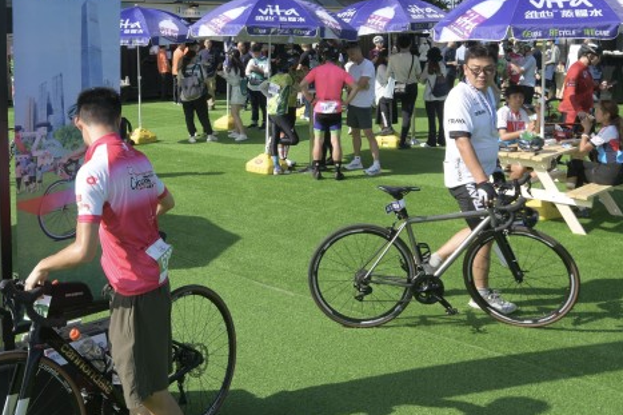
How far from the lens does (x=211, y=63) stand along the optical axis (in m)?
21.5

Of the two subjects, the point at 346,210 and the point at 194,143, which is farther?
the point at 194,143

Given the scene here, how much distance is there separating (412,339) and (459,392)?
811 millimetres

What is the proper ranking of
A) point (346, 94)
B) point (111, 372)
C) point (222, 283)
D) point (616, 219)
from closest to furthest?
point (111, 372) → point (222, 283) → point (616, 219) → point (346, 94)

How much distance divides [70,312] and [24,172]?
1.21 metres

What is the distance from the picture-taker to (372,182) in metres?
10.8

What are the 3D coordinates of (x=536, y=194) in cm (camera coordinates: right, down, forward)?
(238, -17, 837)

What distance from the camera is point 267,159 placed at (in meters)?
11.3

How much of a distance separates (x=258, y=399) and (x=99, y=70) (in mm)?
2095

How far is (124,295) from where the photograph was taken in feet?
10.0

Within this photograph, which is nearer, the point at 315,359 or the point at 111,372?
the point at 111,372

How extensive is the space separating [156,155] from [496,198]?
28.9ft

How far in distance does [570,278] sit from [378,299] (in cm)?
132

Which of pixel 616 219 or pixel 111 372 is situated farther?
pixel 616 219

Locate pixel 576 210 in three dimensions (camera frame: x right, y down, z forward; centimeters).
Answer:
(298, -1, 893)

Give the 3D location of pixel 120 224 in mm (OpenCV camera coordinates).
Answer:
(-764, 67, 2980)

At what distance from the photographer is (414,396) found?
4477 millimetres

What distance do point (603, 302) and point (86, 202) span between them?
4.58 m

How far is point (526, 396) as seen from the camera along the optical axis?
4519mm

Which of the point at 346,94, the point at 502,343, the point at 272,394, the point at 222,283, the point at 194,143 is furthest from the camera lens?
the point at 194,143

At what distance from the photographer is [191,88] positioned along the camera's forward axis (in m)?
14.0

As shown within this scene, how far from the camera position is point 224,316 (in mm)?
4001

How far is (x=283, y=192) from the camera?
1000 centimetres
